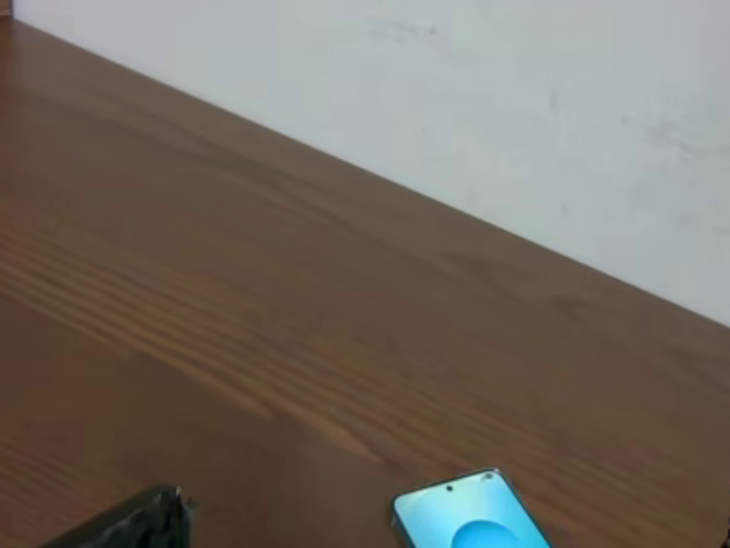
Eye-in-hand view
depth of the spot at x=401, y=200: 597 mm
camera-to-spot at x=650, y=114 distance: 528 mm
camera-nearest of the spot at x=125, y=110 and the spot at x=79, y=361: the spot at x=79, y=361
camera range to the spot at x=85, y=502: 264 mm
lens-to-spot at x=713, y=202 distance: 540 mm
point-to-point distance the spot at x=85, y=502–the spot at x=713, y=202: 539 mm
the spot at x=18, y=516 distance to camera: 253 mm
